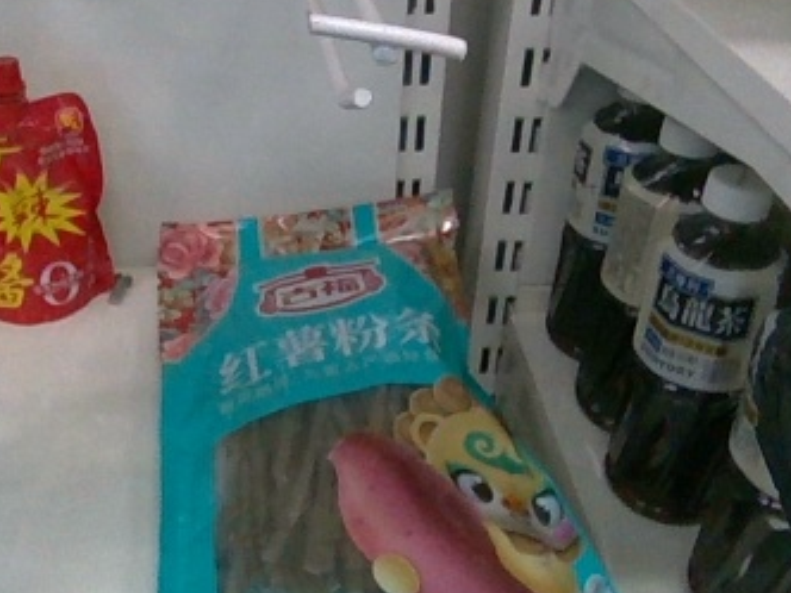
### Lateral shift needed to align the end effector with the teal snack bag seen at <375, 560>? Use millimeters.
36mm right to line up with the teal snack bag seen at <375, 560>.

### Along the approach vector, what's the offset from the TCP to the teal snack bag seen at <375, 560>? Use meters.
0.188m from the fingertips.

